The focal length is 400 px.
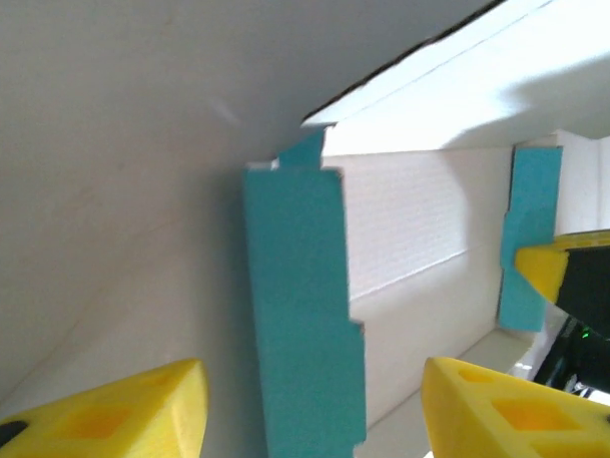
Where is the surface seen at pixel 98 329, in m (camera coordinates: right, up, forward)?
(-0.055, -0.027, 0.104)

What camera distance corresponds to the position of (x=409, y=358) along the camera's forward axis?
209mm

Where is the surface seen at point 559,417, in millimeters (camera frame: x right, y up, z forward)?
(43, -32, 66)

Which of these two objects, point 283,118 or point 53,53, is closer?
point 53,53

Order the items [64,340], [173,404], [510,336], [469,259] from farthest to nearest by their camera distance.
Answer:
1. [510,336]
2. [469,259]
3. [64,340]
4. [173,404]

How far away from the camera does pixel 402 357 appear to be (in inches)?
8.06

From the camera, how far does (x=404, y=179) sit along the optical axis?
18.8 cm

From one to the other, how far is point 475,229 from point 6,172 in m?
0.23

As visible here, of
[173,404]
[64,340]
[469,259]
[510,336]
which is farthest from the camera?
[510,336]

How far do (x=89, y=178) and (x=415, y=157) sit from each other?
14.4cm

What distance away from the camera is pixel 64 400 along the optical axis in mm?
72

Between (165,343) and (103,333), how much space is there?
0.73 inches

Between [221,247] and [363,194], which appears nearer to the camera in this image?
[221,247]

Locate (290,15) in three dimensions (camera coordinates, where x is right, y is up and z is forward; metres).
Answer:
(-0.005, 0.073, 0.135)

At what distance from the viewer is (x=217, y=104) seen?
0.395 ft

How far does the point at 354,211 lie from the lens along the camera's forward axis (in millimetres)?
166

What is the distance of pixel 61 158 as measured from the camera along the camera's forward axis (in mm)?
95

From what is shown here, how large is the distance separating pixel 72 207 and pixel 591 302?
0.27 metres

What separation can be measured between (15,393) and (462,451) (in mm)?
100

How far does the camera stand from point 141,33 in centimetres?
10.4

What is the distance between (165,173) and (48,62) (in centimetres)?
3.7

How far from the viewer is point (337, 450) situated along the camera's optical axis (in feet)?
0.39
